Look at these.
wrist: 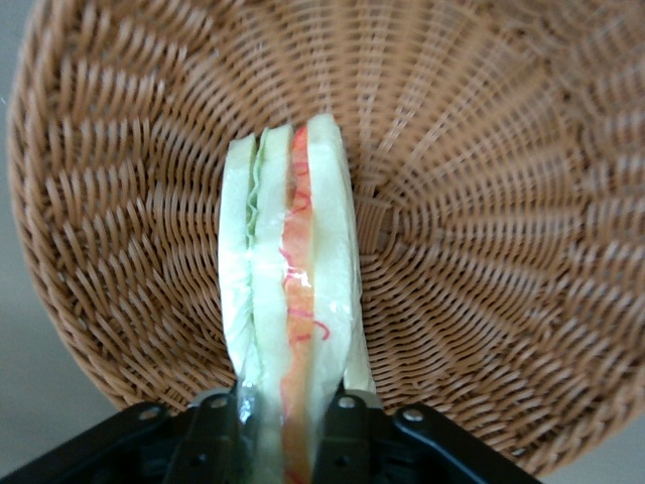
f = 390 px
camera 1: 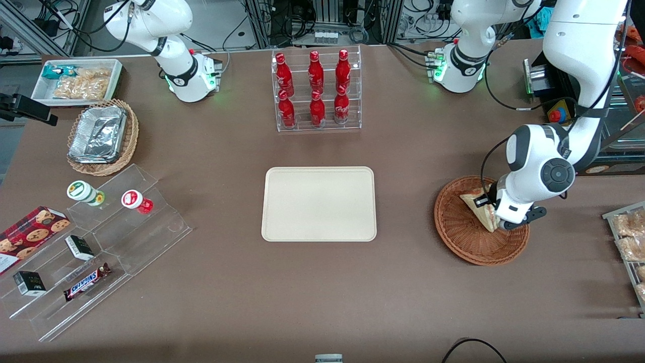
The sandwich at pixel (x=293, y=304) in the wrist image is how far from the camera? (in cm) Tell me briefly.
I'd say 13 centimeters.
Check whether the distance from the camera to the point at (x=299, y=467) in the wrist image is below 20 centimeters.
Yes.
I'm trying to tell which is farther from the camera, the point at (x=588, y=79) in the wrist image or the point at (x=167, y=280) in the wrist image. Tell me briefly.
The farther one is the point at (x=167, y=280) in the wrist image.
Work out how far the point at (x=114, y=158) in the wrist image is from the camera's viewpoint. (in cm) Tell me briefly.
About 18 centimeters from the camera.
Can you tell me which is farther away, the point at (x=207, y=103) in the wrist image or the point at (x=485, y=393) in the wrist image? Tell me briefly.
The point at (x=485, y=393) in the wrist image is further away.
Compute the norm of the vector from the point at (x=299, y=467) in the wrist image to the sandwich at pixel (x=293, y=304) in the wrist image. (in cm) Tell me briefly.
I'd say 5 centimeters.
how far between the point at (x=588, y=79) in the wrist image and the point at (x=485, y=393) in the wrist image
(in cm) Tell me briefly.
Around 16 centimeters, point to point.
